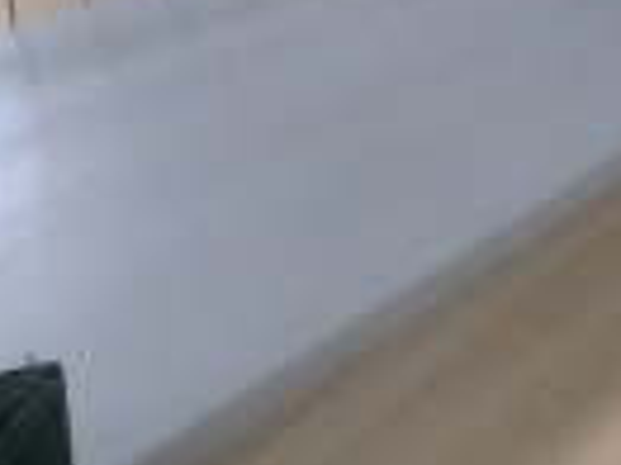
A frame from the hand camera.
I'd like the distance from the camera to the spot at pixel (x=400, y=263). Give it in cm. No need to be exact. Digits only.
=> 26
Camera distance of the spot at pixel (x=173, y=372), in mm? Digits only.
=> 228
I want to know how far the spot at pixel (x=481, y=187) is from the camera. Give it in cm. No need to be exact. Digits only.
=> 29
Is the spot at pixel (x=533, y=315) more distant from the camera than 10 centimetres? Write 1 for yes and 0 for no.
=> 1
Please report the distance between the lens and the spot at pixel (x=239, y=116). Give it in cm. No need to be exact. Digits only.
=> 31
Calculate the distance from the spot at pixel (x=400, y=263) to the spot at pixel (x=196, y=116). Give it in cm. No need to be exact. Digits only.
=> 8
